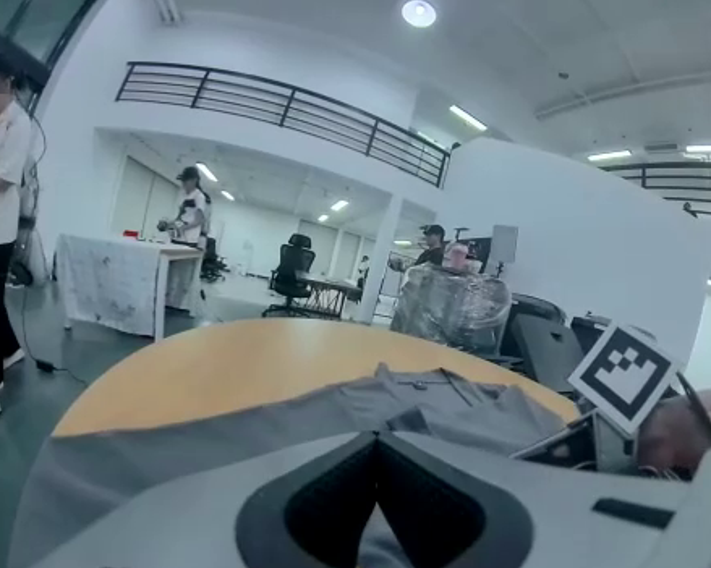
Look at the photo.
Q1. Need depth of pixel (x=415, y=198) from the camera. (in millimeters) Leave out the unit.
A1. 4314

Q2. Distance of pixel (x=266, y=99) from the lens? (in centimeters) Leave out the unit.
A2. 352.5

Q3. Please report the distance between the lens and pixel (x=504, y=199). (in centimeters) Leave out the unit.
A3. 288.5

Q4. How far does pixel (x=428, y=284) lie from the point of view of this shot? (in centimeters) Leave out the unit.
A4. 145.6

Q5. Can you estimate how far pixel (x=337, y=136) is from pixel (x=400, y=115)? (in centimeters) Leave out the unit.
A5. 136.3

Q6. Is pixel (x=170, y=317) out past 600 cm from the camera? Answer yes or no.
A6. no

